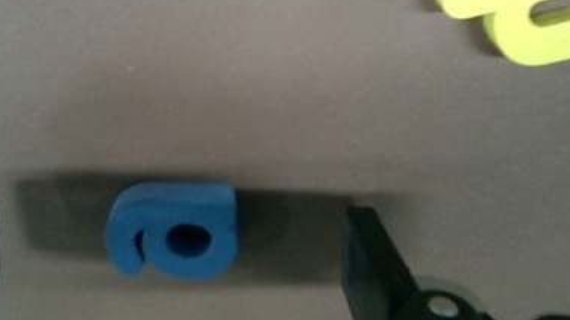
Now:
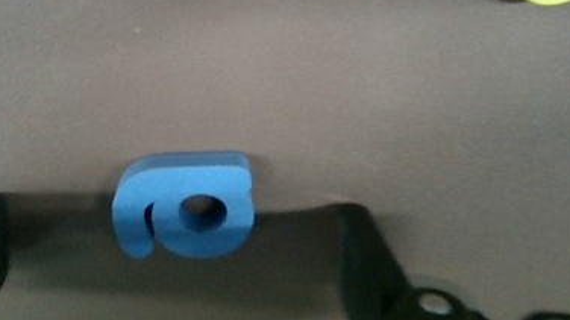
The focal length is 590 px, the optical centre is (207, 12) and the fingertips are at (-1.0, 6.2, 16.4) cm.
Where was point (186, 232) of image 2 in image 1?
[175, 257]
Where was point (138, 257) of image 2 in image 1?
[131, 272]
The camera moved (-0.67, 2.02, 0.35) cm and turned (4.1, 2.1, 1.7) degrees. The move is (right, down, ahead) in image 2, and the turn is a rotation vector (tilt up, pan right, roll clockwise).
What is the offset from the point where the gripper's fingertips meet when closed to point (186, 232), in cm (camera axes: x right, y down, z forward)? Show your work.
Same point in image 1: (175, 257)
Lens distortion: small
Corrected for the turn = (175, 257) rotated by (-4.1, -2.1, -1.7) degrees = (160, 310)
Shift in y = 310 - 232 = 78 px
Pixels from centre = 310 - 12 = 298 px
Depth = (focal length · move down - pixels from centre · move ahead) / shift = (590 · 2.02 - 298 · 0.35) / 78 = (1191.8 - 104.3) / 78 = 1087.5 / 78 = 13.9 cm
Right of the camera = (x - centre x) · depth / focal length = (186 - 207) · 13.9 / 590 = -0.5 cm
Down from the camera = (y - centre y) · depth / focal length = (232 - 12) · 13.9 / 590 = 5.2 cm
From the fingertips = (right, down, depth) - fingertips = (-0.5, 5.2, 13.9) - (-1.0, 6.2, 16.4) = (0.5, -1.0, -2.5) cm
Would closing now pinch that exact spot? maybe
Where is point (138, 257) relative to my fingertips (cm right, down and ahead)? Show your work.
Same point in image 1: (131, 272)
Lens distortion: small
Corrected for the turn = (131, 272) rotated by (-4.1, -2.1, -1.7) degrees = (115, 328)
Shift in y = 328 - 257 = 71 px
Pixels from centre = 328 - 12 = 316 px
Depth = (focal length · move down - pixels from centre · move ahead) / shift = (590 · 2.02 - 316 · 0.35) / 71 = (1191.8 - 110.6) / 71 = 1081.2 / 71 = 15.2 cm
Right of the camera = (x - centre x) · depth / focal length = (138 - 207) · 15.2 / 590 = -1.8 cm
Down from the camera = (y - centre y) · depth / focal length = (257 - 12) · 15.2 / 590 = 6.3 cm
From the fingertips = (right, down, depth) - fingertips = (-1.8, 6.3, 15.2) - (-1.0, 6.2, 16.4) = (-0.8, 0.1, -1.2) cm
Would closing now pinch that exact spot? yes
